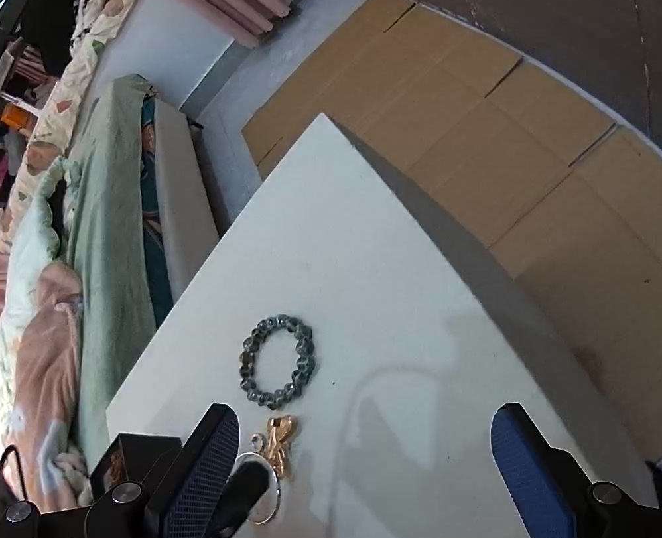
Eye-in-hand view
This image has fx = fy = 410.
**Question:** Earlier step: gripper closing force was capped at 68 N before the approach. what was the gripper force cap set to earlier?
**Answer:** It was capped at 68 N.

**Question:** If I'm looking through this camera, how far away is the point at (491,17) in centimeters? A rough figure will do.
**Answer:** 67 cm or so.

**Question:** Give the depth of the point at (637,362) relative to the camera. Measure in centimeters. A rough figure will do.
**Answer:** 43 cm, roughly.

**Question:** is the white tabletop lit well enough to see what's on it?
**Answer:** Yes, lit well enough

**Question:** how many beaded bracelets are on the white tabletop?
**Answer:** Just one

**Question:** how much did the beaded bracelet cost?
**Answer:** Can't tell the bracelet's price from a photo.

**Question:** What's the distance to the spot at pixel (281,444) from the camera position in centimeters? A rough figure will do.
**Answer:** Approximately 23 cm.

